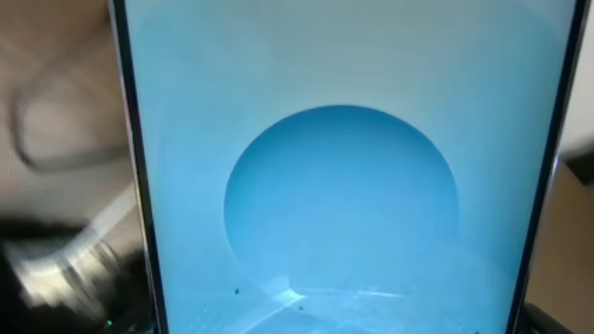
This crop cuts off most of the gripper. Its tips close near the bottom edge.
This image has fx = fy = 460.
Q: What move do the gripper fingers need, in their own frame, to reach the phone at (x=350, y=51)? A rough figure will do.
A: 0 in right / 2 in up / 0 in back.
